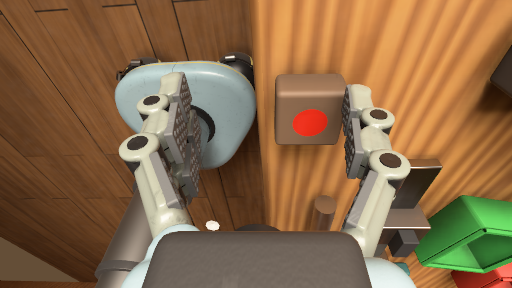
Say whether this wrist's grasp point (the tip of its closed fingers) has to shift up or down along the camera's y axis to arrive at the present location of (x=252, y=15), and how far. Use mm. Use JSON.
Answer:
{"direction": "up", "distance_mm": 59}

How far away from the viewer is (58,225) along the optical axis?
2.06 m

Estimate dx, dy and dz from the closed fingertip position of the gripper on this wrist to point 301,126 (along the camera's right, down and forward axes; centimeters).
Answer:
(2.5, 1.1, 2.5)

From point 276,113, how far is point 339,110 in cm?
4.2

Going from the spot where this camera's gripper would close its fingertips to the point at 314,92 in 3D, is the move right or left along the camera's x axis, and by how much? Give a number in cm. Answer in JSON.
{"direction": "right", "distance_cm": 3.1}

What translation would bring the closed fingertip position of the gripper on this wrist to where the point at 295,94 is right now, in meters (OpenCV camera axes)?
(0.019, -0.008, 0.009)

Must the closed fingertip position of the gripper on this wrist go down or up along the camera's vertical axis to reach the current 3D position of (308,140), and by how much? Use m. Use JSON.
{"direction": "down", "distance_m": 0.021}

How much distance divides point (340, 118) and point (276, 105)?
0.147ft

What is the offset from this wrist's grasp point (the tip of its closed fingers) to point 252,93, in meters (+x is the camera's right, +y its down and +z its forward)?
(-0.019, -0.149, 0.673)

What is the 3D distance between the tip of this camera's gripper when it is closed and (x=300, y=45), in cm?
5.0

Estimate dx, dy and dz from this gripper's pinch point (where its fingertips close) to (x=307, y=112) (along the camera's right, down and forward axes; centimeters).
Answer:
(2.8, 0.2, 1.7)

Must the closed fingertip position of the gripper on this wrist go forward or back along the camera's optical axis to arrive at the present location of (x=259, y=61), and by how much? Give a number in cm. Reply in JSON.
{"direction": "forward", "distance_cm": 2.7}

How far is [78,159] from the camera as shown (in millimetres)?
1448

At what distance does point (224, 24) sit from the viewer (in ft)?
2.90

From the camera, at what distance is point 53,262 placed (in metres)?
2.70

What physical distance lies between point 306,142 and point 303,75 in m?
0.05

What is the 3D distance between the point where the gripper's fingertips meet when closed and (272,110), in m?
0.05

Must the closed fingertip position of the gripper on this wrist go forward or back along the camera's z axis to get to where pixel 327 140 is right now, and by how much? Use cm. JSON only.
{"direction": "forward", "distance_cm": 3.4}

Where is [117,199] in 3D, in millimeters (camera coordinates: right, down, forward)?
(-1008, 404, 1741)

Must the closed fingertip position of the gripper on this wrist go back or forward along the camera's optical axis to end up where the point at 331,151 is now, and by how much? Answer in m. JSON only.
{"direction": "forward", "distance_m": 0.081}
